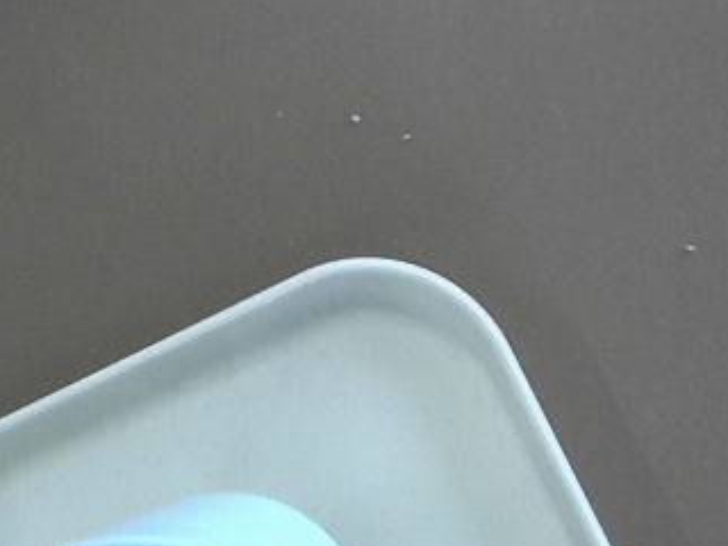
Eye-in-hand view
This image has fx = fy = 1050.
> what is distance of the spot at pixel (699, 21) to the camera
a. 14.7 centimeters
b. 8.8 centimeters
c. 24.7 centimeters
c. 24.7 centimeters
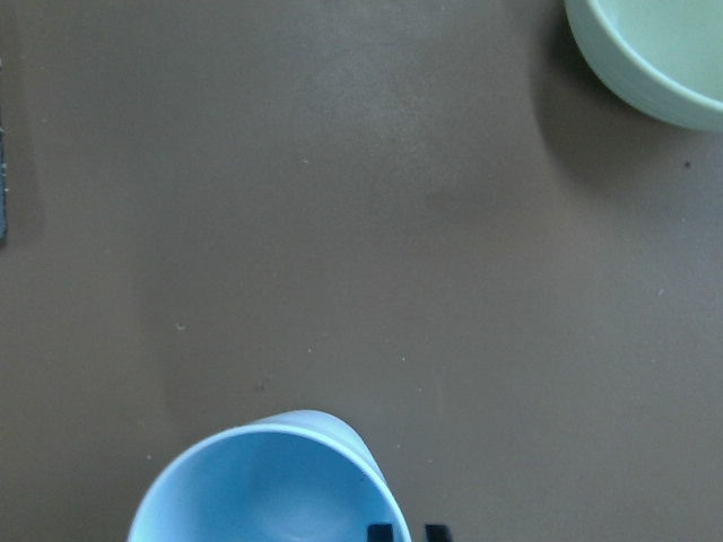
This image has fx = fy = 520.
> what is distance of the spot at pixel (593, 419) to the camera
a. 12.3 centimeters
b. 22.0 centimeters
b. 22.0 centimeters
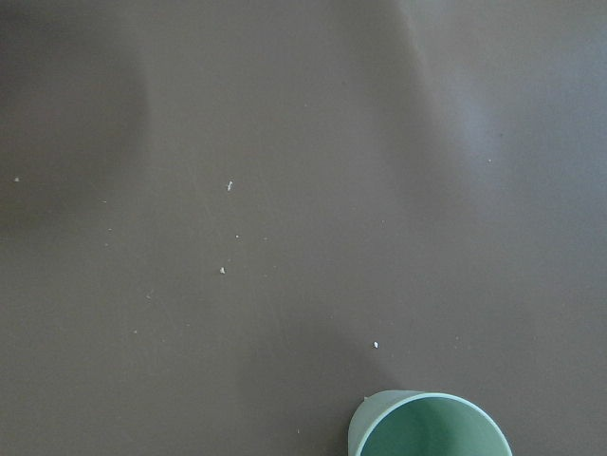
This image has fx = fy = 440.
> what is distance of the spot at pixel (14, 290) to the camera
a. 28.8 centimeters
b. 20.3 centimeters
a. 28.8 centimeters
